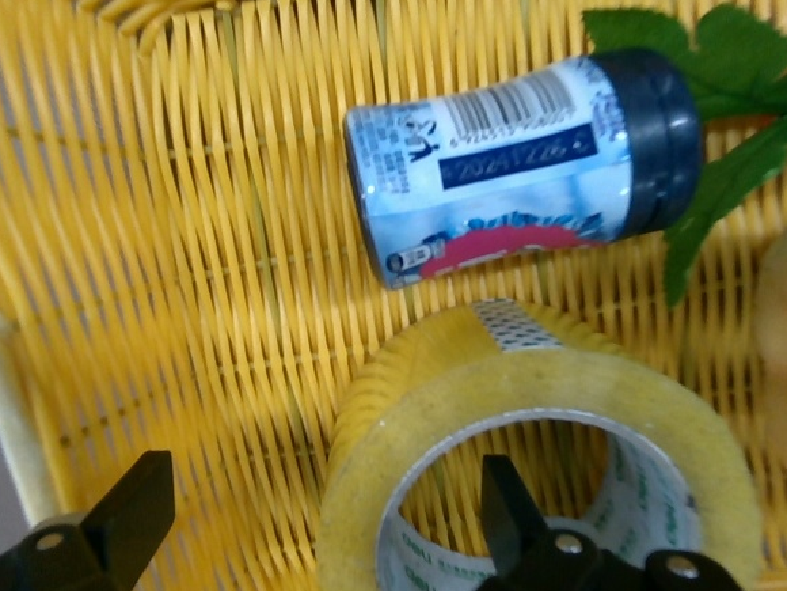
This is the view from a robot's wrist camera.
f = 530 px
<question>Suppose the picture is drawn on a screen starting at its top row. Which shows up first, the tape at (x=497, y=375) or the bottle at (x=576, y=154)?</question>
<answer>The bottle</answer>
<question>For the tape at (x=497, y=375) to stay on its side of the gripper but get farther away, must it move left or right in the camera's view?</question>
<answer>Right</answer>
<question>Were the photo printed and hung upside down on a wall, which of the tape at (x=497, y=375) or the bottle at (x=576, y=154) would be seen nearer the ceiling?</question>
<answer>The tape</answer>
